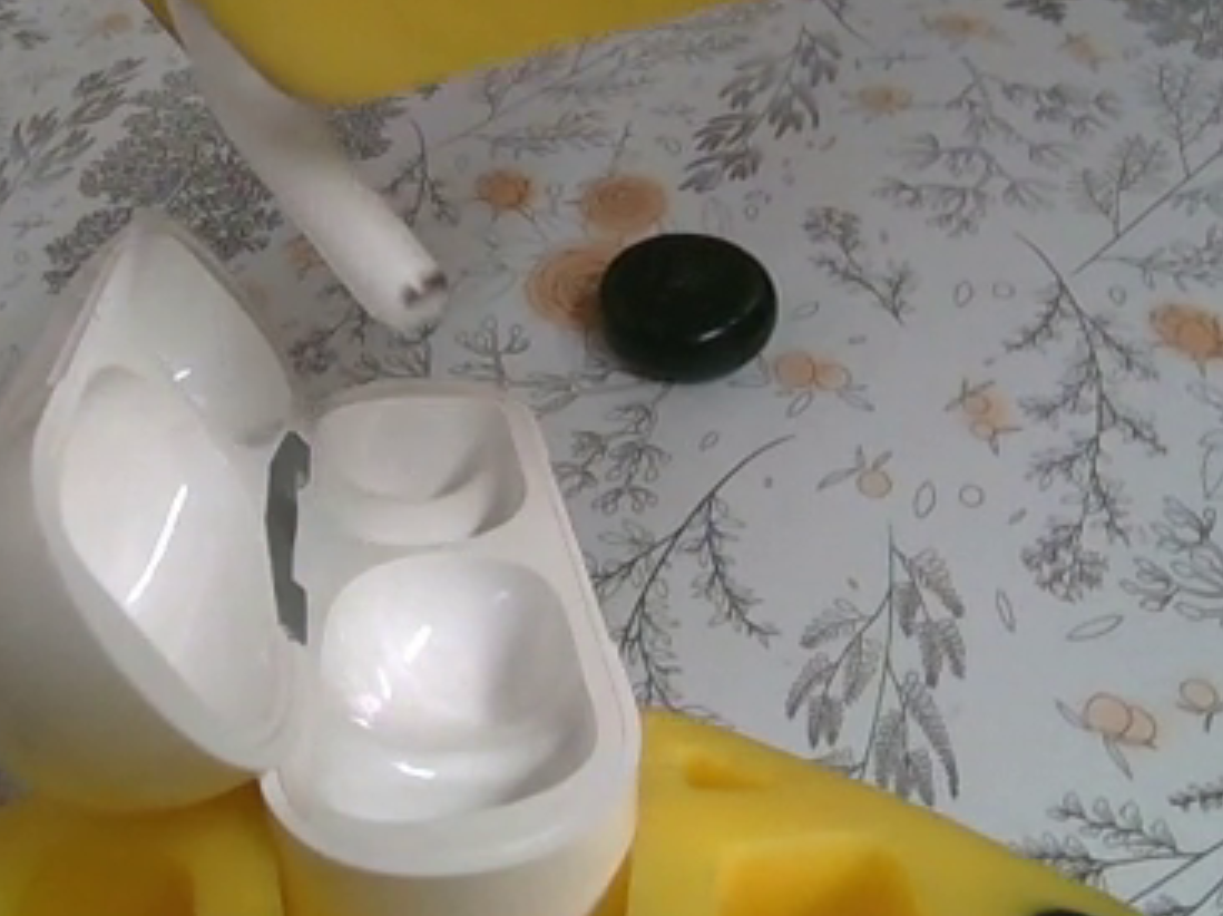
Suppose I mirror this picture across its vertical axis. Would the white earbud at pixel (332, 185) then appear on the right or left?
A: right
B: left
A

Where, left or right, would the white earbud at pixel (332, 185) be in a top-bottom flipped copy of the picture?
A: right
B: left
B

